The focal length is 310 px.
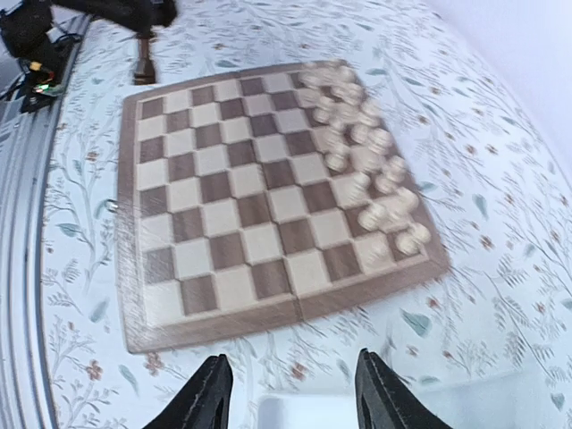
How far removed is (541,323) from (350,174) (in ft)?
0.913

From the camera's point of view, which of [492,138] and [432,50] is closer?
[492,138]

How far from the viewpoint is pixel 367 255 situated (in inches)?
9.65

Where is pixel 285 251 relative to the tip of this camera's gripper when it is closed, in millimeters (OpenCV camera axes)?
(-3, -21, 151)

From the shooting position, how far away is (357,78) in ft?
1.120

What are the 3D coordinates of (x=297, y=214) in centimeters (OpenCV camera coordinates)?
(0.8, 0.2, 25.9)

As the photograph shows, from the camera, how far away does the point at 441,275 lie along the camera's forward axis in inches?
9.56

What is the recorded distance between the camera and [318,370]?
0.228 metres

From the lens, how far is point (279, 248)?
245 millimetres

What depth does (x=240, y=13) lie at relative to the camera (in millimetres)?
445

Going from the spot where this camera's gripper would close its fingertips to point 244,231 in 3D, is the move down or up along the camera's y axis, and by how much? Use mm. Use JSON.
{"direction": "up", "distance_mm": 36}

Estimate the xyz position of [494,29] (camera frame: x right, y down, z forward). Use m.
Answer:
(0.380, -0.336, 0.398)

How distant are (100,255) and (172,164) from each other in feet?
0.379

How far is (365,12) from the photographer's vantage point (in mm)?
469

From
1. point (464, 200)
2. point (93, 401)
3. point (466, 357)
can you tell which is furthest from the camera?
point (464, 200)

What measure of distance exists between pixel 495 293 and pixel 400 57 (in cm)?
36.0

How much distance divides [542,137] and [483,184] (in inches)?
8.07

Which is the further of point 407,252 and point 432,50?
point 432,50

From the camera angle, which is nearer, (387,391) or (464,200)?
(387,391)

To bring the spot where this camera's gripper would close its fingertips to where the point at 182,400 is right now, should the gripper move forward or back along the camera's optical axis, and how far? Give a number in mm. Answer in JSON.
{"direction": "back", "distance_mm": 29}

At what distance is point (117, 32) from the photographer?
426mm

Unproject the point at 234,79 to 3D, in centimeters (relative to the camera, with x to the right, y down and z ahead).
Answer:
(-6.2, -15.4, 32.9)

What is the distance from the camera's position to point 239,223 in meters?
0.253

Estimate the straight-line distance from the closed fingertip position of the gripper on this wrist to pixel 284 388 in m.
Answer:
0.156

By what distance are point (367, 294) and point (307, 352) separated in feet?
0.227

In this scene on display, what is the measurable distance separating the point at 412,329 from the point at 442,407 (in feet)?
0.275

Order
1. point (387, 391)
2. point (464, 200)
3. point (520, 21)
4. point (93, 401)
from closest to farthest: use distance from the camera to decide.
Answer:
point (387, 391), point (93, 401), point (464, 200), point (520, 21)
